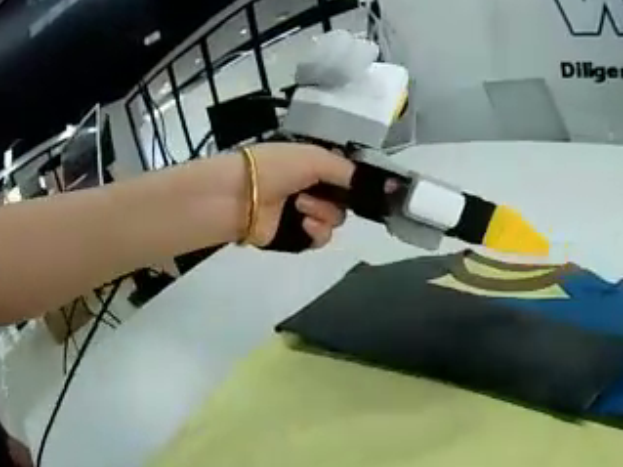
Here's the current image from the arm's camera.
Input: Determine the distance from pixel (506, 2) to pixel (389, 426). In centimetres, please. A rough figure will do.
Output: About 271 centimetres.
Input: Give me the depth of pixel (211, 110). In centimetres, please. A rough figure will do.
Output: About 284 centimetres.
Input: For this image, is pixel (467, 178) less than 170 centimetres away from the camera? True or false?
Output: True.
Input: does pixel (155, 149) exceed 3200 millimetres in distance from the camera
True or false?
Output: True.
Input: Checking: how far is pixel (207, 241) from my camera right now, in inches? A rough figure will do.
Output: About 9 inches.
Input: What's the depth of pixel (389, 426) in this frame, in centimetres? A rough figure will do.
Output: About 25 centimetres.
